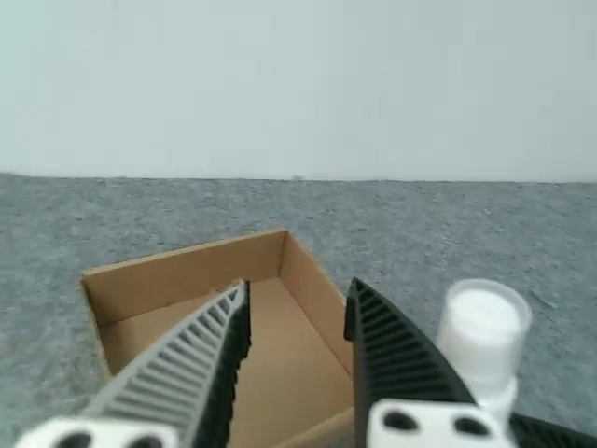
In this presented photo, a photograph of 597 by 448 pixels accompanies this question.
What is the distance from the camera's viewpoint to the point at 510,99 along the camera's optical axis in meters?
0.59

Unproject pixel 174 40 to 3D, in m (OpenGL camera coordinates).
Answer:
(-0.136, 0.207, -0.472)

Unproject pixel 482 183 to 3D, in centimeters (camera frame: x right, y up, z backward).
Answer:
(28.4, 6.6, -64.7)

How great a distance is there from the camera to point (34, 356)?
348 millimetres

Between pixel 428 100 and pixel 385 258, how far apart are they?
22.9cm

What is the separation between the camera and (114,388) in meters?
0.08

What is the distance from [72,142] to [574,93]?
69.0cm

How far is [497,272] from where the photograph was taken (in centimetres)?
49.7

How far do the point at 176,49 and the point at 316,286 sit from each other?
311 millimetres

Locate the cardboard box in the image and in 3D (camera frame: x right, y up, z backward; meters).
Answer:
(187, 272), at (-0.100, -0.042, -0.385)

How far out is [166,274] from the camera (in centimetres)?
37.5

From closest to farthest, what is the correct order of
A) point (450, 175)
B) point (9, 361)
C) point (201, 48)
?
1. point (9, 361)
2. point (201, 48)
3. point (450, 175)

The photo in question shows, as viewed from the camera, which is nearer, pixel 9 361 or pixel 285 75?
pixel 9 361

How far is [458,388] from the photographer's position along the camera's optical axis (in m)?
0.08

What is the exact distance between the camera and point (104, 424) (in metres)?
0.07

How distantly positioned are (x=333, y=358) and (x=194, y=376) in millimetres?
310

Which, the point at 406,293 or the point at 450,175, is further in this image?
the point at 450,175

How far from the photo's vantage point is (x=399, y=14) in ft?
1.59
